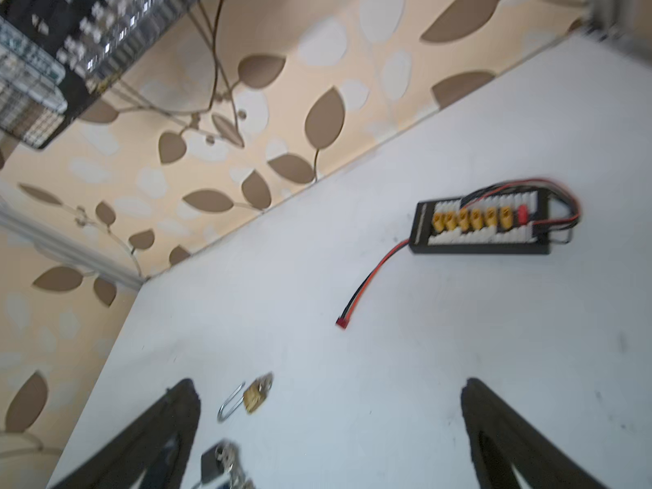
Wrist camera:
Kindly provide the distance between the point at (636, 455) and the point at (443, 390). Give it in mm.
120 millimetres.
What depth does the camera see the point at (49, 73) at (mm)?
325 millimetres.
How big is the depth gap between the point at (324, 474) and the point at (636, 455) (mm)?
102 millimetres.
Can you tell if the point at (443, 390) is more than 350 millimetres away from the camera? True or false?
False.
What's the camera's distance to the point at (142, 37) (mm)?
287 millimetres.
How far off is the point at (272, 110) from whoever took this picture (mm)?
503 millimetres.
